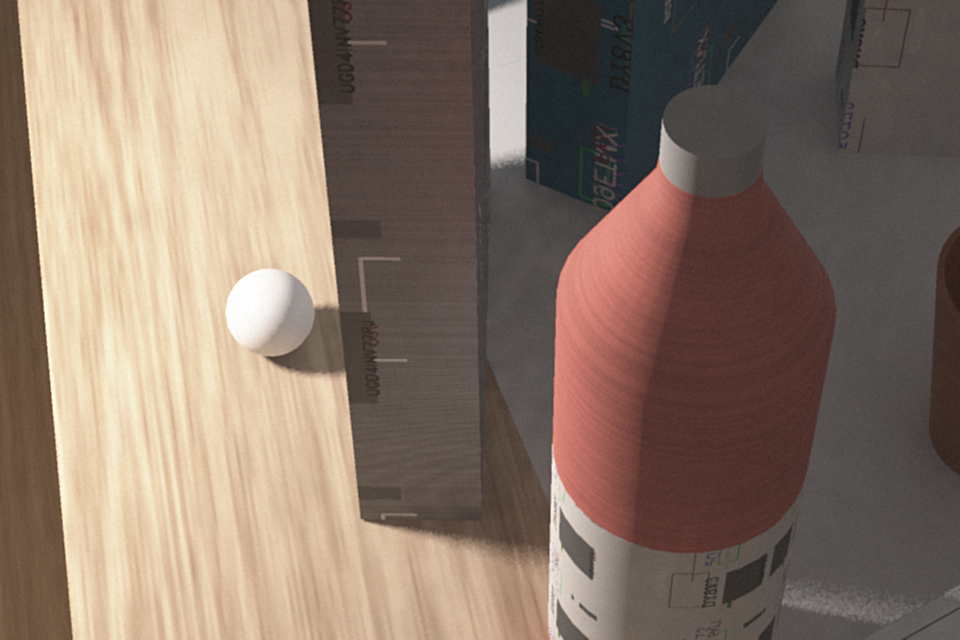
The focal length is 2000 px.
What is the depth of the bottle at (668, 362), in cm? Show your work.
Actual size: about 8.6 cm
Opposite edges: (555, 360), (826, 367)
Apparent size = sqrt((826 - 555)^2 + (367 - 360)^2) = 271 px
Distance = focal length * actual size / apparent size = 2000 * 8.6 / 271 = 63.5 cm
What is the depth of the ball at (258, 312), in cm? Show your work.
Actual size: about 3.9 cm
Opposite edges: (226, 312), (313, 312)
Apparent size = 313 - 226 = 87 px
Distance = focal length * actual size / apparent size = 2000 * 3.9 / 87 = 89.7 cm
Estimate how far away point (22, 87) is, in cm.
220.6
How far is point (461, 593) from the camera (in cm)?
83.6
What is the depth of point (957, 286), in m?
0.85
